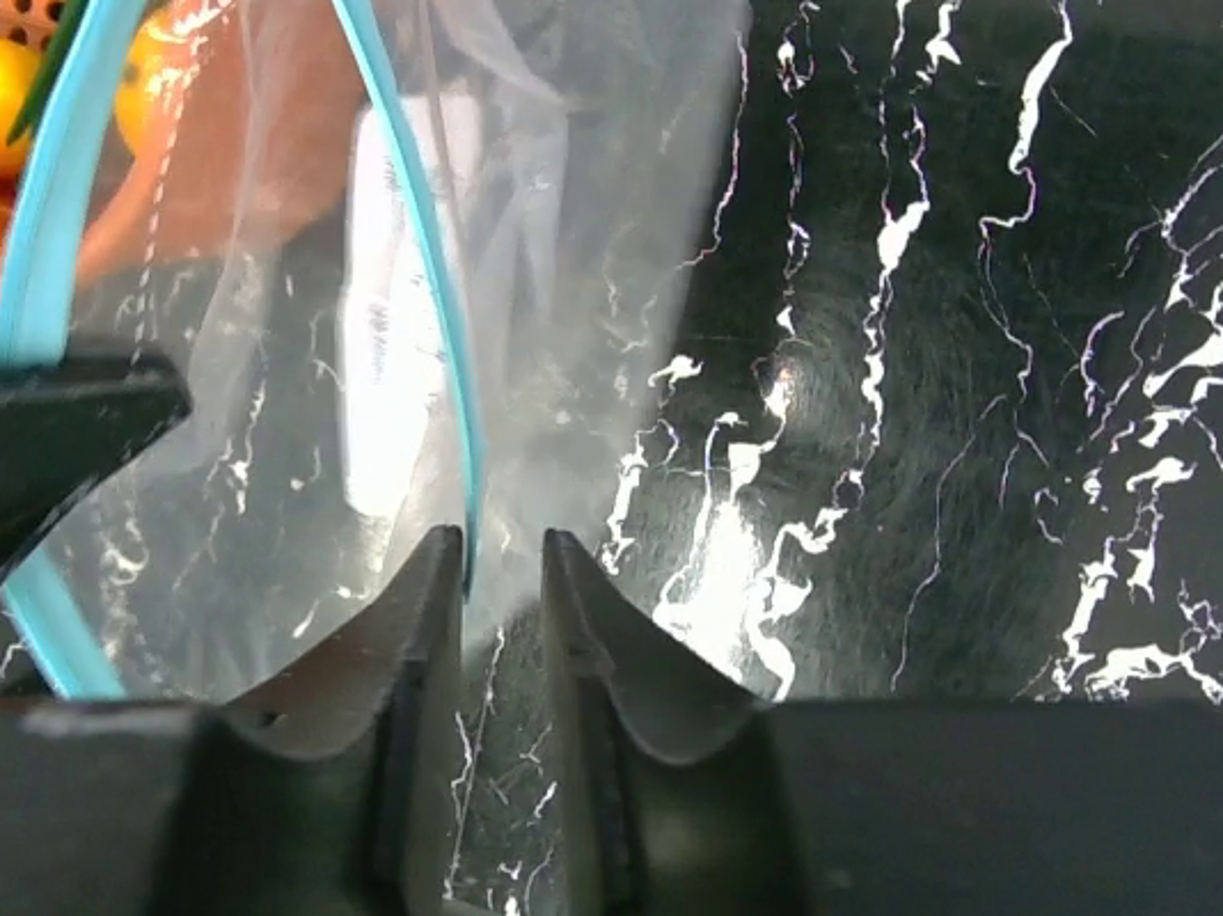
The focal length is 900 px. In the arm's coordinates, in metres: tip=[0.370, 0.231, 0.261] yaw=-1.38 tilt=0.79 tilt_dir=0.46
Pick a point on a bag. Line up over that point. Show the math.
Bag: at (559, 42)
Going straight down, the gripper lands at: (656, 409)
Error right in the picture ≈ -0.040 m
Error up in the picture ≈ 0.154 m
Picture right, in the arm's axes = (cos(yaw), sin(yaw)) = (cos(-1.38), sin(-1.38)) = (0.190, -0.982)
Picture up, in the arm's axes = (-sin(yaw), cos(yaw)) = (0.982, 0.190)
Move = error right × picture right + error up × picture up = -0.040 × (0.190, -0.982) + 0.154 × (0.982, 0.190) = (0.144, 0.069) m
Target = tip + move = (0.370, 0.231) + (0.144, 0.069) = (0.514, 0.300) m
Length of the move = √(0.144² + 0.069²) = 0.160 m
Already lined up (within 0.02 m)? 0.160 ≥ 0.02, so no
